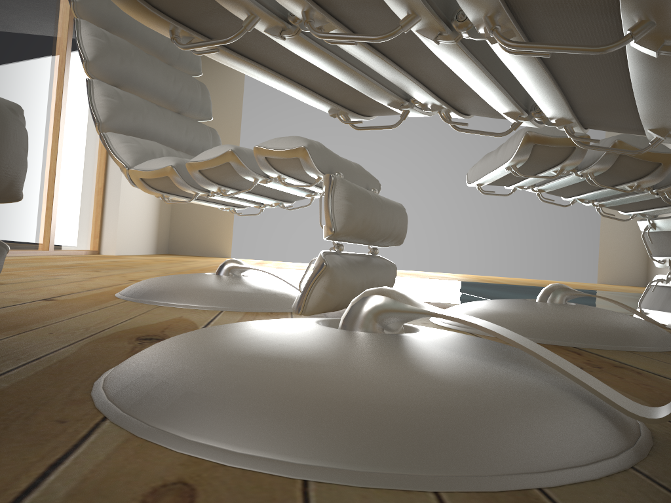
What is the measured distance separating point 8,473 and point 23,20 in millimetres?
3519

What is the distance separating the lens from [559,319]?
3.81 feet

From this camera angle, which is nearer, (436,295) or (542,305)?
(542,305)

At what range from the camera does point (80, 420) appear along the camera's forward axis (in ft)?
1.47

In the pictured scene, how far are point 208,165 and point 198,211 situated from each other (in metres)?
5.79

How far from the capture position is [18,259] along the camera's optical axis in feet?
9.53

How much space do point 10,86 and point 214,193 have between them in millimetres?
2366

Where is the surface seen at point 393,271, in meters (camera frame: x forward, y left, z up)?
(1.60, -0.16, -0.10)

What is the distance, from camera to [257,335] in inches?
22.3

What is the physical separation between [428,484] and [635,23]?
0.31 m

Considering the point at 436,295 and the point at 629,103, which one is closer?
the point at 629,103

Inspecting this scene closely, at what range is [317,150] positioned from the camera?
4.05 feet

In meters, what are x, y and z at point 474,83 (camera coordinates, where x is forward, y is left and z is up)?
(0.59, -0.14, 0.15)

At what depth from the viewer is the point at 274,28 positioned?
0.54 m

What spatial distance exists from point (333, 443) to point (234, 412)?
78 mm

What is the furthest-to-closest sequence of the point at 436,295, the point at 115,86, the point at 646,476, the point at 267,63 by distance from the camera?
the point at 436,295 → the point at 115,86 → the point at 267,63 → the point at 646,476

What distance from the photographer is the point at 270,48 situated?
24.2 inches

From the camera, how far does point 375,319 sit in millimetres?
595

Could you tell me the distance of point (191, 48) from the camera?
549 millimetres

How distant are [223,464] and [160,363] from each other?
164mm

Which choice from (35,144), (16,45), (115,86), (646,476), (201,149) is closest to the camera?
(646,476)

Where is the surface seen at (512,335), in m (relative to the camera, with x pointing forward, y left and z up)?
(0.56, -0.17, -0.10)

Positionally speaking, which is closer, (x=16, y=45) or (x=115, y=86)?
(x=115, y=86)
